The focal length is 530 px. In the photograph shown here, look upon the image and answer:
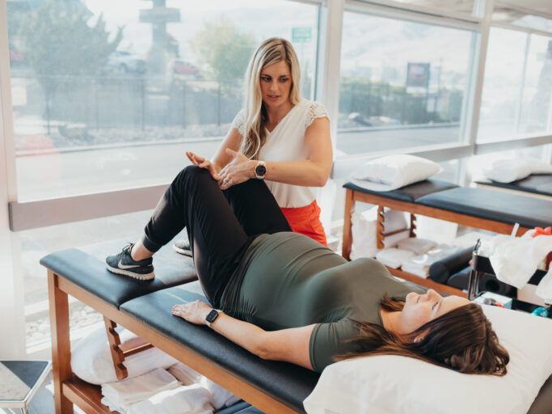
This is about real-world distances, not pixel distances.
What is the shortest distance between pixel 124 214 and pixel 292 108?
108 centimetres

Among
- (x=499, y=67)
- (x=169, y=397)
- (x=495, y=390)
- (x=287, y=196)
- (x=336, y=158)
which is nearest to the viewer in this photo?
(x=495, y=390)

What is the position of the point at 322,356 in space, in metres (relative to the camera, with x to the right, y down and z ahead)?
(0.11, 0.34, 1.23)

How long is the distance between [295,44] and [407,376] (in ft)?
8.92

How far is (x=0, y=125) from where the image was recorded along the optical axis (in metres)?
2.11

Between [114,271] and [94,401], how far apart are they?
1.46 ft

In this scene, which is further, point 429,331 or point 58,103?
point 58,103

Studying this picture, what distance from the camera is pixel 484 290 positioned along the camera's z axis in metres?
2.63

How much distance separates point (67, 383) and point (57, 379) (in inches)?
2.3

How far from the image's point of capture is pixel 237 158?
1859mm

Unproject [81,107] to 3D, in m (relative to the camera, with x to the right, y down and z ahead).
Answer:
(-0.87, -0.45, 2.40)

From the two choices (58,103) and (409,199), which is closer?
(58,103)

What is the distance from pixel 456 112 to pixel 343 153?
61.8 inches

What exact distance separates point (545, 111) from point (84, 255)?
5.80m

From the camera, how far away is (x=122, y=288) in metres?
1.71

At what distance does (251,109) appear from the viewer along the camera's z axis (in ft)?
6.85

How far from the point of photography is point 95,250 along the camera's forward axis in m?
2.02

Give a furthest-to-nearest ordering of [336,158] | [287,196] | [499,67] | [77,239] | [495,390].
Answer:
[499,67]
[336,158]
[77,239]
[287,196]
[495,390]

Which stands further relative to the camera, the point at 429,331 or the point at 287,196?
the point at 287,196

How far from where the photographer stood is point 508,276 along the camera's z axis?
203 cm

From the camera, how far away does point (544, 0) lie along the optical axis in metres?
5.45

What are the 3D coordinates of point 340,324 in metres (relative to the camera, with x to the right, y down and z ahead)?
(0.15, 0.27, 1.25)

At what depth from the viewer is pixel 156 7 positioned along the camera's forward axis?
8.53 ft
